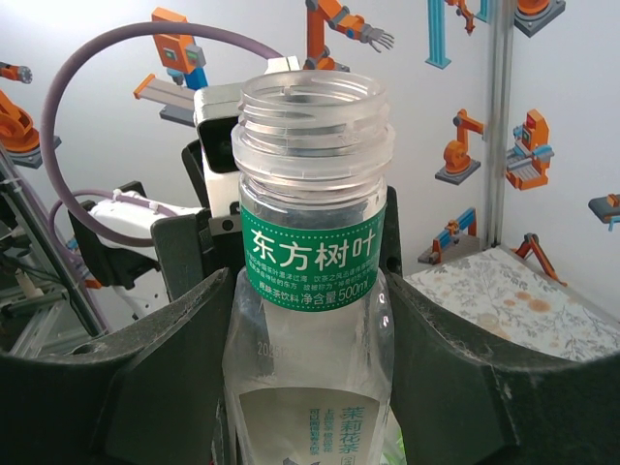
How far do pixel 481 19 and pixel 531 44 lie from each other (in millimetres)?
113

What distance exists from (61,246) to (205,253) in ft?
2.427

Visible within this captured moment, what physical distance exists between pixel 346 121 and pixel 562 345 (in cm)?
79.5

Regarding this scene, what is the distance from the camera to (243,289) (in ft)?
0.417

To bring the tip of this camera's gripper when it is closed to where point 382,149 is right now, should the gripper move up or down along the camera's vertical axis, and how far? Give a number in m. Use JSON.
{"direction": "up", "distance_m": 0.040}

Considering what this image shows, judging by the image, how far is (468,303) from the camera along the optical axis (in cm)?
84.1

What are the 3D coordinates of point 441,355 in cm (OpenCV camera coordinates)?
(2.4, 2.3, 7.0)

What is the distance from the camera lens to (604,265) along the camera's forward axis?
2.437ft

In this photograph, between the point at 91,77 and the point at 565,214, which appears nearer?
the point at 91,77

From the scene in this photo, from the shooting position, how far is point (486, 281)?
890 millimetres

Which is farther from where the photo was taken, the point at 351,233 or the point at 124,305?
the point at 124,305

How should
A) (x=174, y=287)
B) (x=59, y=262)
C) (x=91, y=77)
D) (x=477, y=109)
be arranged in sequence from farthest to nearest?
(x=477, y=109) → (x=59, y=262) → (x=91, y=77) → (x=174, y=287)

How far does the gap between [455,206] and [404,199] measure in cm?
15.6

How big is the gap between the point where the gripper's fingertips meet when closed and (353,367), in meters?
0.044

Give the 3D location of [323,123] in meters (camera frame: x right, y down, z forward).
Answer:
(0.003, -0.026, 0.091)

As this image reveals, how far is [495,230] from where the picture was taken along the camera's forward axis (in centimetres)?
103.2

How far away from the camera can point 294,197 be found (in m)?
0.095

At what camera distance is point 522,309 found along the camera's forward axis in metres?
0.794

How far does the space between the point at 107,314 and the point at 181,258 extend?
0.836 meters

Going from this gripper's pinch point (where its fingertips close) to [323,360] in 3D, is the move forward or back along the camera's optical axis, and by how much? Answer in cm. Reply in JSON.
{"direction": "back", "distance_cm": 3.7}

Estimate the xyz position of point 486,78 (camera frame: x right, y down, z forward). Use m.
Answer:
(0.397, -0.346, 0.859)

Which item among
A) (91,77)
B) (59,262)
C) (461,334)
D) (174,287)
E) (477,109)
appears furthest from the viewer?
(477,109)

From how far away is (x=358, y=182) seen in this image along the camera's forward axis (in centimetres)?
9.6

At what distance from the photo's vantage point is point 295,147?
0.092 metres

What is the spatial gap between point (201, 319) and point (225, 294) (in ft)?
0.067

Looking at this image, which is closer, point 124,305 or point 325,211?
point 325,211

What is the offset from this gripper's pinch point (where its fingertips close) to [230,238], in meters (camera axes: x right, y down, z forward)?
(-0.041, -0.015, 0.051)
